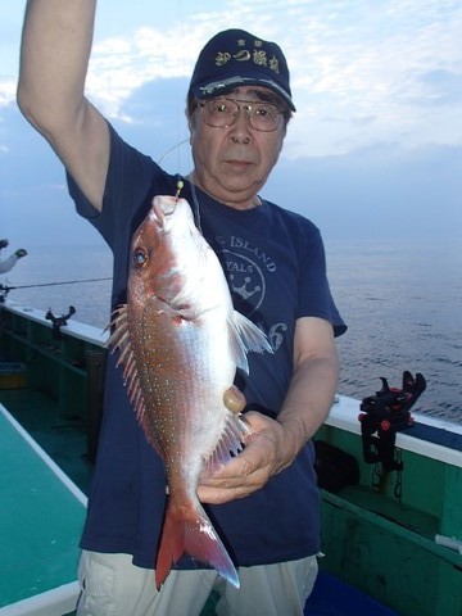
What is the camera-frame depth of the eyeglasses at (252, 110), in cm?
83.6
